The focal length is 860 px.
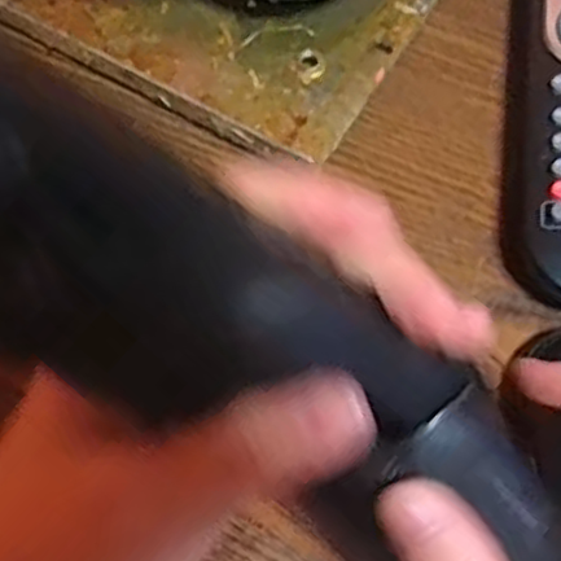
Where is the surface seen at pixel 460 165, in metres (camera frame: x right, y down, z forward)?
(0.066, -0.042, 0.322)

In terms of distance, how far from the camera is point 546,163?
0.30 meters

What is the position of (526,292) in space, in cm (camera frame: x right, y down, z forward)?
(8.5, 0.4, 30.2)

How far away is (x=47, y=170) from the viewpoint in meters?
0.13

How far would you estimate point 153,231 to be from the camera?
14.4 cm

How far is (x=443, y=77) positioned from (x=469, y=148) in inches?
1.22

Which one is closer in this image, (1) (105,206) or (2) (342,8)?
(1) (105,206)

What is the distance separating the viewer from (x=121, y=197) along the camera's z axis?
13.7cm

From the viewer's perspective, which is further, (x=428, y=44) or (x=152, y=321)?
(x=428, y=44)

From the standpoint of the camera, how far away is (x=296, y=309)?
0.16 meters

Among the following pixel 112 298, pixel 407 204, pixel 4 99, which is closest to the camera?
pixel 4 99

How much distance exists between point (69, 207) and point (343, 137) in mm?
200

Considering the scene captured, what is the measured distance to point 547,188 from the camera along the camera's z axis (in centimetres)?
29.3

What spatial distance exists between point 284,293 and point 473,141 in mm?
189

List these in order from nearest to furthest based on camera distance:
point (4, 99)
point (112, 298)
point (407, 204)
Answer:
point (4, 99)
point (112, 298)
point (407, 204)

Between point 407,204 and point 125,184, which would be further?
point 407,204

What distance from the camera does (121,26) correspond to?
13.51 inches

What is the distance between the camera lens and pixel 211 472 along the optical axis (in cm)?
16.5

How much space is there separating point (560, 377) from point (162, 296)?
0.12 meters

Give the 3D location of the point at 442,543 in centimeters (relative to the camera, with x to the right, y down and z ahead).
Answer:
(3.5, 5.7, 18.2)

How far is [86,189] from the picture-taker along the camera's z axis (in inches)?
5.26

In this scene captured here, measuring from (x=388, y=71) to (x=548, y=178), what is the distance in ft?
0.25
